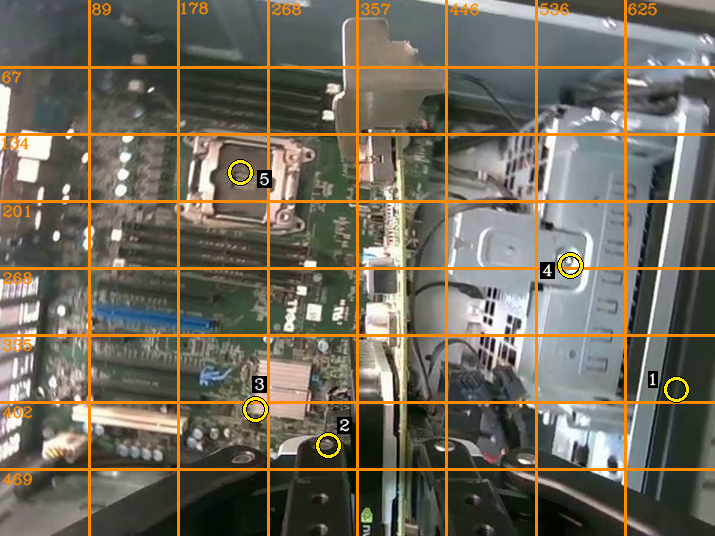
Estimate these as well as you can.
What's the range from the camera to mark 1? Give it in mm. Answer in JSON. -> {"result_mm": 236}
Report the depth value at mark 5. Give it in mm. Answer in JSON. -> {"result_mm": 369}
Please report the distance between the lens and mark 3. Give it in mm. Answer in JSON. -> {"result_mm": 370}
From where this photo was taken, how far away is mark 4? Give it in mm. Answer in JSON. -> {"result_mm": 302}
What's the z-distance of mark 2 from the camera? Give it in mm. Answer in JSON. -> {"result_mm": 106}
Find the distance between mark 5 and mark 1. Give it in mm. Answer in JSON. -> {"result_mm": 316}
